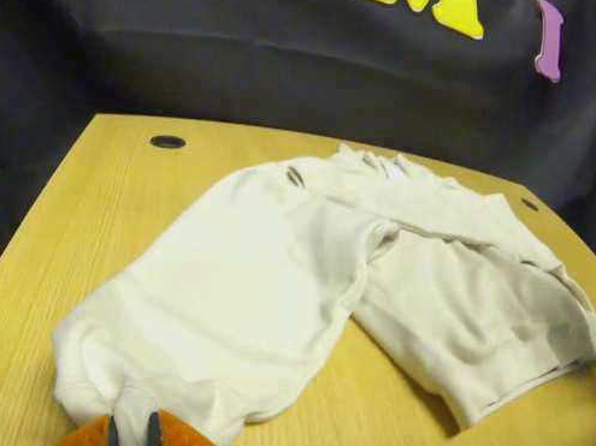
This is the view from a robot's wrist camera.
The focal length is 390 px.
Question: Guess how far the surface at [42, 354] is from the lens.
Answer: 18cm.

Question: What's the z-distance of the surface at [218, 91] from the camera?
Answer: Around 65cm.

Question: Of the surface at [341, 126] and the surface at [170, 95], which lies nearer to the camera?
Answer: It's the surface at [170, 95].

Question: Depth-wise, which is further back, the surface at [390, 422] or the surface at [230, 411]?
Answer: I think the surface at [390, 422].

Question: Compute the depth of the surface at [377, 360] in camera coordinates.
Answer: Maybe 27cm.

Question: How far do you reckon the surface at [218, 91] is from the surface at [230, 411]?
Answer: Straight line: 61cm.

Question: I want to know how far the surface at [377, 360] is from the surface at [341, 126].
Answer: Close to 58cm.

